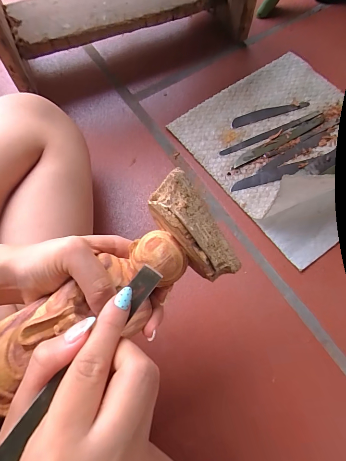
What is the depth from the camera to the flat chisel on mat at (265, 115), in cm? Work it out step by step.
Edge pixels: (231, 125), (308, 102)
Real size across the view ≈ 13.6 cm
Size in the image = √((308 - 231)² + (125 - 102)²) = 80 px
Focal length ≈ 290 px
Distance from the camera = focal length · real size / size in the image = 290 · 13.6 / 80 = 49.3 cm
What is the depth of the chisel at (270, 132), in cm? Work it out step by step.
Edge pixels: (219, 155), (319, 112)
Real size across the view ≈ 17.6 cm
Size in the image = √((319 - 219)² + (155 - 112)²) = 109 px
Distance from the camera = focal length · real size / size in the image = 290 · 17.6 / 109 = 46.8 cm
